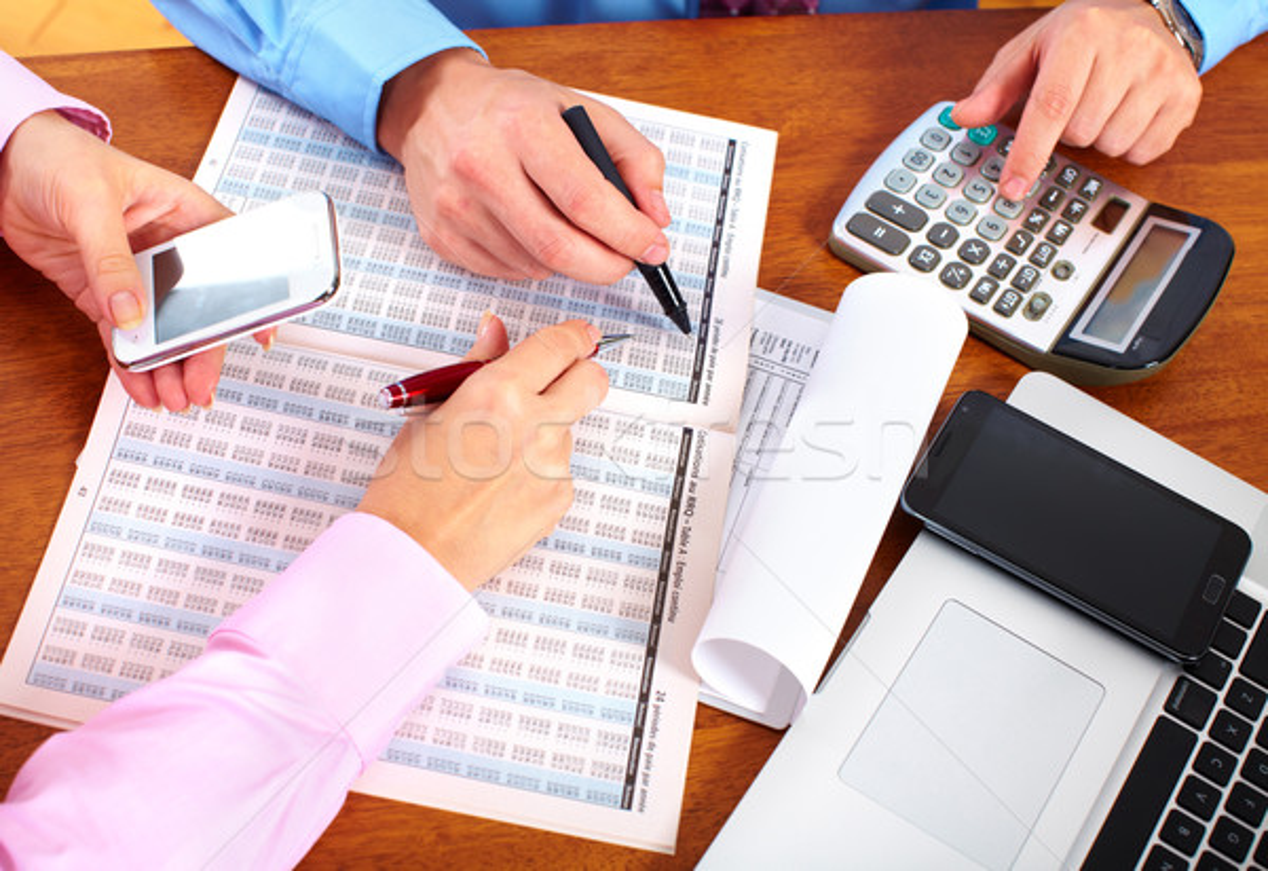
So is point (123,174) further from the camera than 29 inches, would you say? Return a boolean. false
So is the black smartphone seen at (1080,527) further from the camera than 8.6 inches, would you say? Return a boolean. true
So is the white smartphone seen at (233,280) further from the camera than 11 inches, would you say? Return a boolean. true
